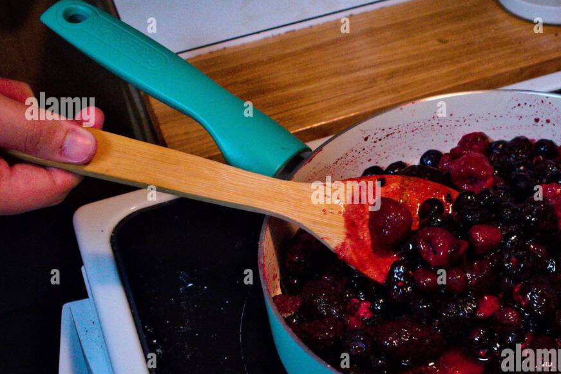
What width must the gripper clear to close on the cherry at x=389, y=222? Tell me briefly. 0.9 inches wide.
What's the depth to the teal silicone handle grip? Tell me briefly. Somewhere near 25.4 inches.
